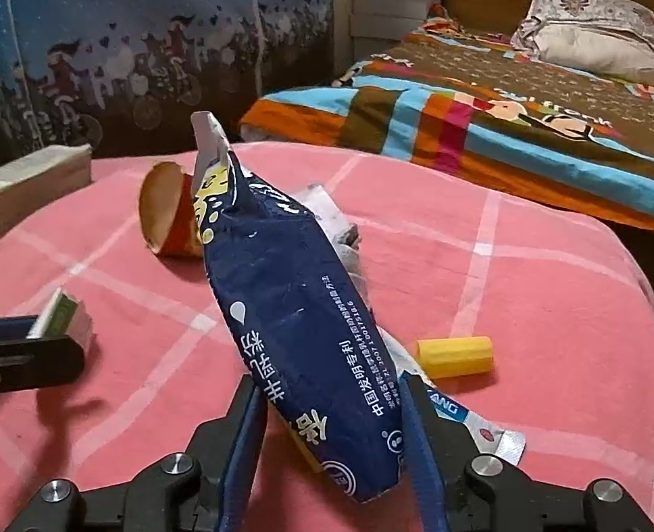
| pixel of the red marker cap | no red marker cap in this image |
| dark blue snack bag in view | true |
